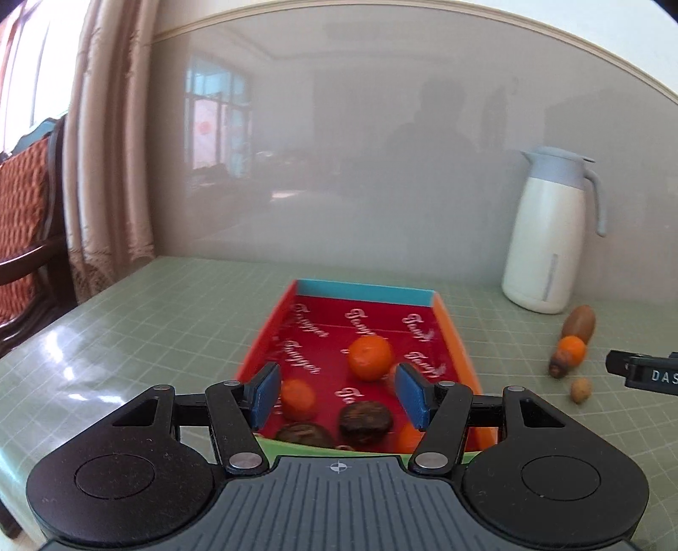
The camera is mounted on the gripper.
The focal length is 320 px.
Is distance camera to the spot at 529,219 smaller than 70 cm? Yes.
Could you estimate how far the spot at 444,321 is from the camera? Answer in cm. 30.4 cm.
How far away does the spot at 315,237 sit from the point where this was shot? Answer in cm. 58.6 cm.
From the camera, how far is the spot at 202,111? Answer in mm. 525 mm.
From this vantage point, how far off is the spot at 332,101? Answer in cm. 49.0 cm.
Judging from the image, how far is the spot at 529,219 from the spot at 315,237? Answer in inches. 14.9 in.
